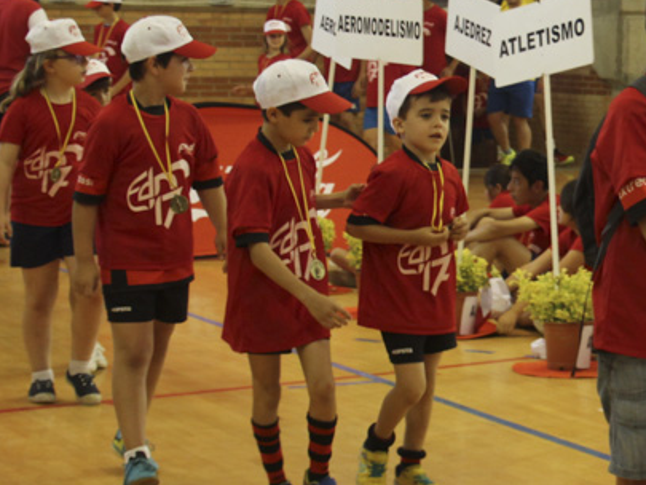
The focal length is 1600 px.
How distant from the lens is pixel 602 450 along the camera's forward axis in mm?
7418

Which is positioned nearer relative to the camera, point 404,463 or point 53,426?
point 404,463

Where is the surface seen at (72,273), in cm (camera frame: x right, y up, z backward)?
(-110, -14, -732)

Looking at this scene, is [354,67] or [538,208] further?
[354,67]

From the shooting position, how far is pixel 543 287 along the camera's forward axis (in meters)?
9.18

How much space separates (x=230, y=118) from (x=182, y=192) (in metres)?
6.03

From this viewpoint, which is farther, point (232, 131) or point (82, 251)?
point (232, 131)

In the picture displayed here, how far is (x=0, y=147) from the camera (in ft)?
27.7

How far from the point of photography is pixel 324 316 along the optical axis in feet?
19.3

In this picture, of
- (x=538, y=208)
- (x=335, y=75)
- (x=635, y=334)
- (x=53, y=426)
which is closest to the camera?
(x=635, y=334)

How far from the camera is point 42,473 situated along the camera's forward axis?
284 inches

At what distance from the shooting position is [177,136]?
22.1 ft

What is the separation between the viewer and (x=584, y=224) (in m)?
4.51

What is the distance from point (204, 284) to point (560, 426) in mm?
4749

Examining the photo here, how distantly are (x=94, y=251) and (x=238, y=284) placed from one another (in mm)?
963

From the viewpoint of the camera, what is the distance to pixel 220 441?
7.78 meters

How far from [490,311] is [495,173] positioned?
5.51 feet

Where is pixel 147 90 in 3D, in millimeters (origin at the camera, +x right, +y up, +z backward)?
(-703, 619, -6640)

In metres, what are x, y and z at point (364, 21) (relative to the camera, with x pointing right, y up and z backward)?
(0.29, 1.55, -11.28)

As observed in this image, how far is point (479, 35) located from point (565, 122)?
9.01 metres

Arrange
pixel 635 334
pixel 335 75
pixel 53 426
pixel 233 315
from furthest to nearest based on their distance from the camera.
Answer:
pixel 335 75
pixel 53 426
pixel 233 315
pixel 635 334

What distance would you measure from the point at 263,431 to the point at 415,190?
111 centimetres

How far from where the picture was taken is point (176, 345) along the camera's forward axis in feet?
33.2
